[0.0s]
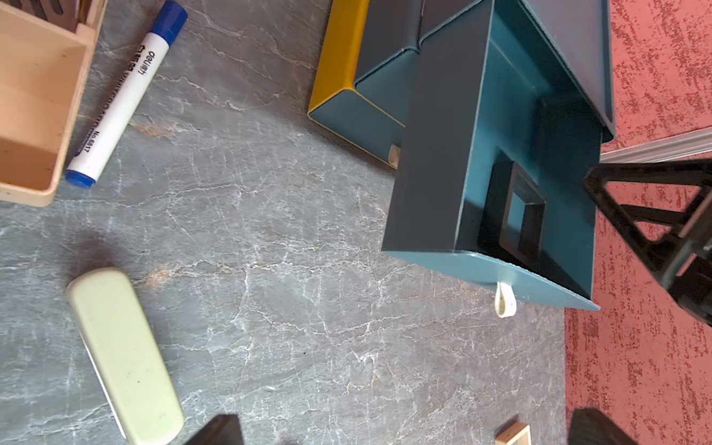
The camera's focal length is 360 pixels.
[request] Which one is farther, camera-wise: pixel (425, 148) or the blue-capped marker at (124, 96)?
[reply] blue-capped marker at (124, 96)
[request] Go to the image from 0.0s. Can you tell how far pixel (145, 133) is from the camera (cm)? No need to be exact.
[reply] 29
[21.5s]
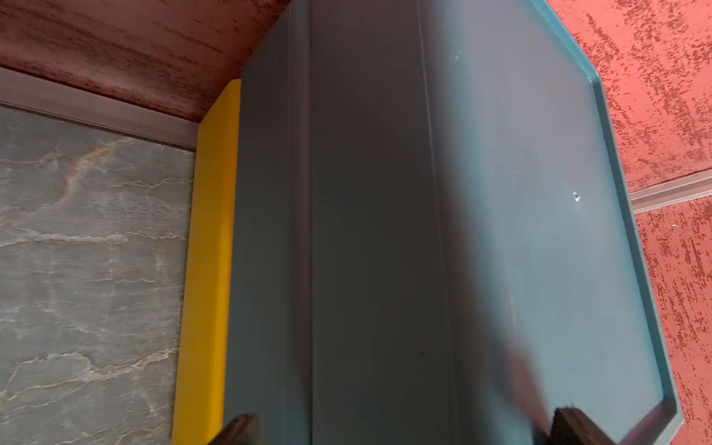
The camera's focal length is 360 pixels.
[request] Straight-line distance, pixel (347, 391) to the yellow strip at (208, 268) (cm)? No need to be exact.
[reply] 13
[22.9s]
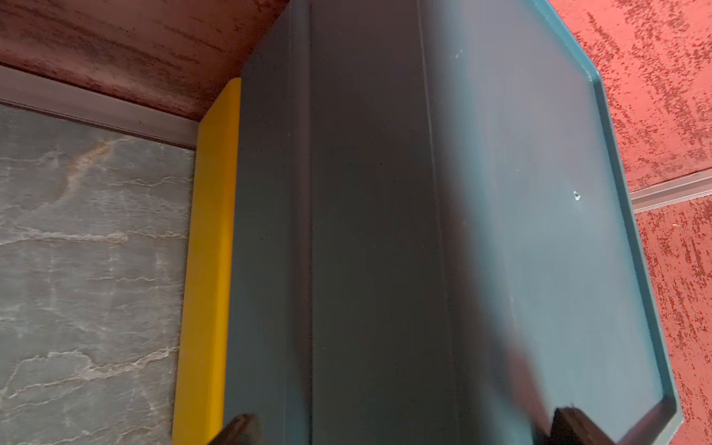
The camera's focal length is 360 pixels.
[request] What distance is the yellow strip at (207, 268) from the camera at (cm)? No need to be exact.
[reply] 22
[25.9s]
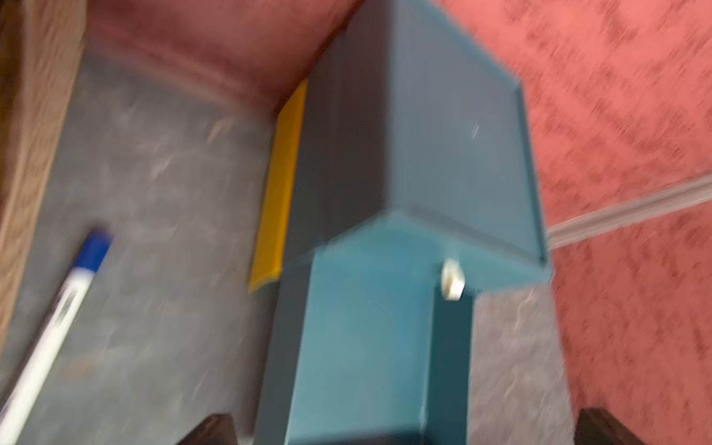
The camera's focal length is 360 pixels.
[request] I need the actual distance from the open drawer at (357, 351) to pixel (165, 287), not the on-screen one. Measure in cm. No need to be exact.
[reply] 18
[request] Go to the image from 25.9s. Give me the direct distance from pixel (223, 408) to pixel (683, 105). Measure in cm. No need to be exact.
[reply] 62
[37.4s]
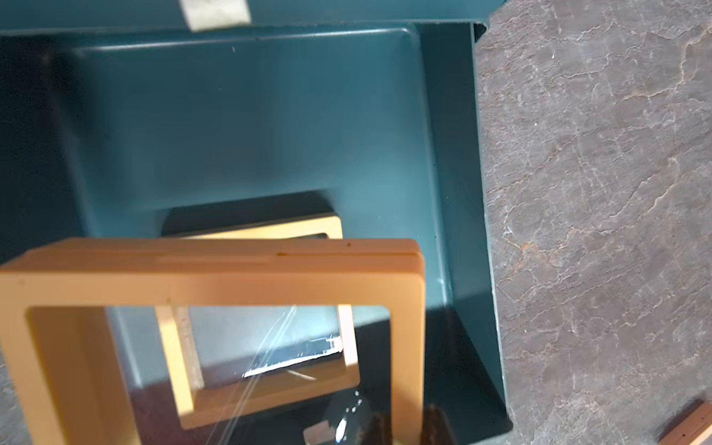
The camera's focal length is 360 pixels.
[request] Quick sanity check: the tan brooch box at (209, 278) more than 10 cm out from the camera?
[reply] no
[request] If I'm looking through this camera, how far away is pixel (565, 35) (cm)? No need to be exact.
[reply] 31
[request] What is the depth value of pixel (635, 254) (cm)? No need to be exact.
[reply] 30
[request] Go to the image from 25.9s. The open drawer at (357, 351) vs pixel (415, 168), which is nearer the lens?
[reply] pixel (415, 168)
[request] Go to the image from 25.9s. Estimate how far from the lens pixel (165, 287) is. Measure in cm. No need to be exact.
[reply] 34
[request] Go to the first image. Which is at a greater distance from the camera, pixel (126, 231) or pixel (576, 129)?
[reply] pixel (576, 129)
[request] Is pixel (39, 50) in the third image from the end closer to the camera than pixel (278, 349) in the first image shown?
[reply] yes
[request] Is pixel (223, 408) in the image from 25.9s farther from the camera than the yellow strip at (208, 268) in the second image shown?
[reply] yes
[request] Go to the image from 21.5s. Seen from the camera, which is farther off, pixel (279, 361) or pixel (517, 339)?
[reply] pixel (279, 361)
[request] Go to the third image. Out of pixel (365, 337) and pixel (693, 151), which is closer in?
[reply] pixel (365, 337)
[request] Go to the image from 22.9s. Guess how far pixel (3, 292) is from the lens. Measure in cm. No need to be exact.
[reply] 21
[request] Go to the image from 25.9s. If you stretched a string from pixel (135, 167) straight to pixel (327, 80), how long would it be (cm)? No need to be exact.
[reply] 19
